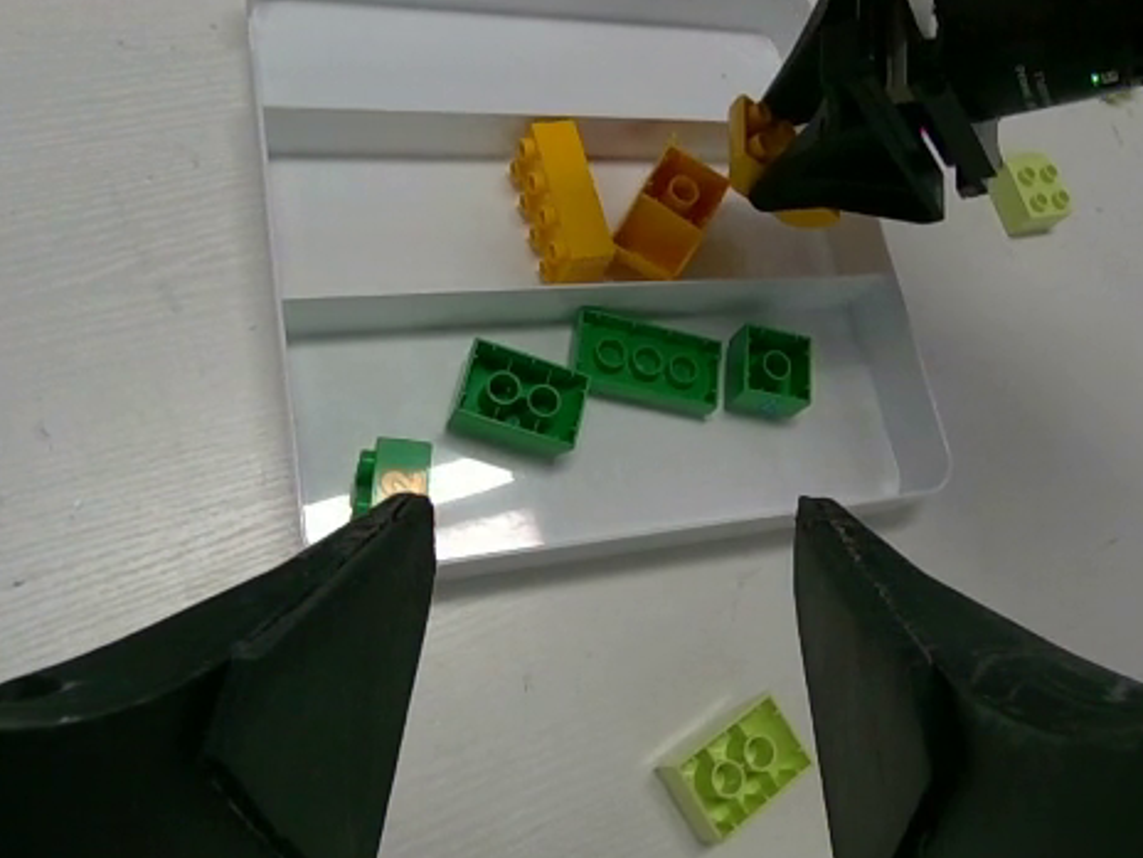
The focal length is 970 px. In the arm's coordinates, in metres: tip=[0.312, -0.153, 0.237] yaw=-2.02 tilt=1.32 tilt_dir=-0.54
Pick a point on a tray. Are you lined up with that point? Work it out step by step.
Tray: at (407, 65)
Where the gripper would land if lowered vertically: (406, 697)
Error right in the picture ≈ -0.031 m
Error up in the picture ≈ 0.266 m
Picture right, in the arm's axes = (cos(yaw), sin(yaw)) = (cos(-2.02), sin(-2.02)) = (-0.434, -0.901)
Picture up, in the arm's axes = (-sin(yaw), cos(yaw)) = (0.901, -0.434)
Move = error right × picture right + error up × picture up = -0.031 × (-0.434, -0.901) + 0.266 × (0.901, -0.434) = (0.253, -0.088) m
New position = tip + move = (0.312, -0.153) + (0.253, -0.088) = (0.565, -0.241) m
Distance to move = √(0.253² + (-0.088)²) = 0.268 m
Lined up (within 0.02 m)? 0.268 ≥ 0.02, so no
